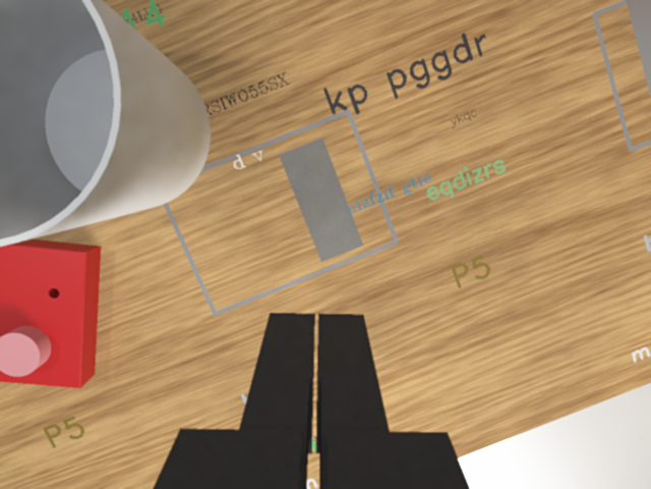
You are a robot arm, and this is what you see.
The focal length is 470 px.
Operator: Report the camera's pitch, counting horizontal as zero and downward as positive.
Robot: 81 degrees
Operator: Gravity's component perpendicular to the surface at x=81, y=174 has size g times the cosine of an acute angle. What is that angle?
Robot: 0 degrees
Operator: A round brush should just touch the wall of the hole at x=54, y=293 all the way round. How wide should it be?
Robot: 0.2 inches
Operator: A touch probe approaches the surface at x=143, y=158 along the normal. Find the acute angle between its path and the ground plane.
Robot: 0 degrees
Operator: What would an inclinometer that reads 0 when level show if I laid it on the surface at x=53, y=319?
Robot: 0 degrees
